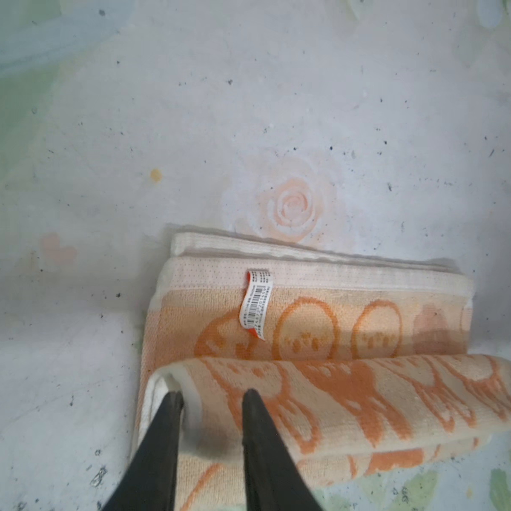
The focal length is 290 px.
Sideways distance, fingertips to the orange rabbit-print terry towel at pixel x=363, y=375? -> 0.086 metres right.
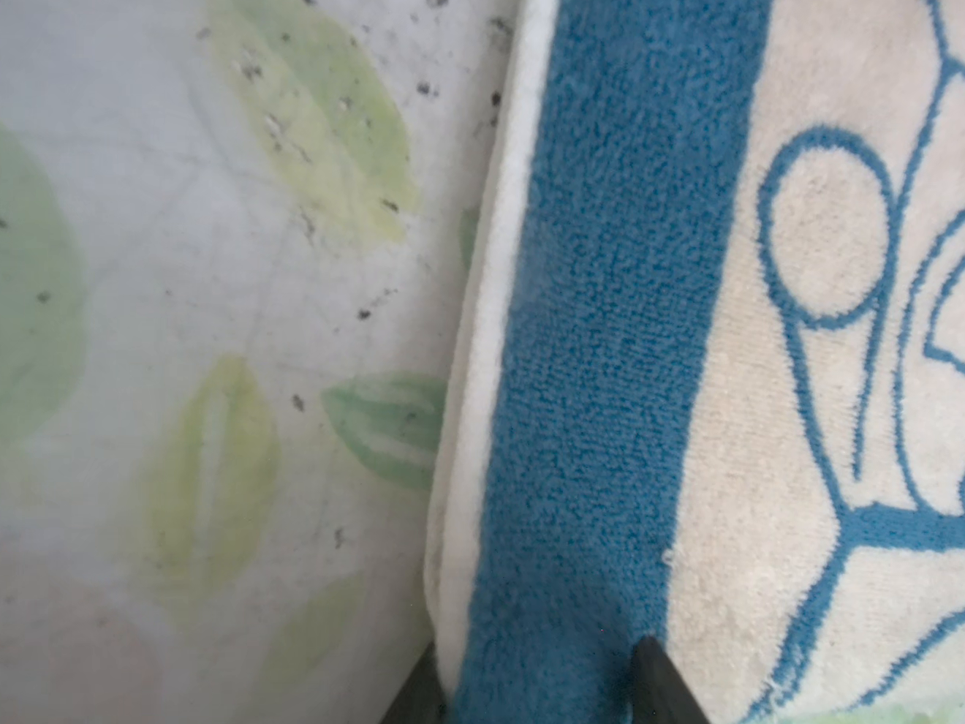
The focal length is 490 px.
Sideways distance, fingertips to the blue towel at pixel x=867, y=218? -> 0.075 metres right.
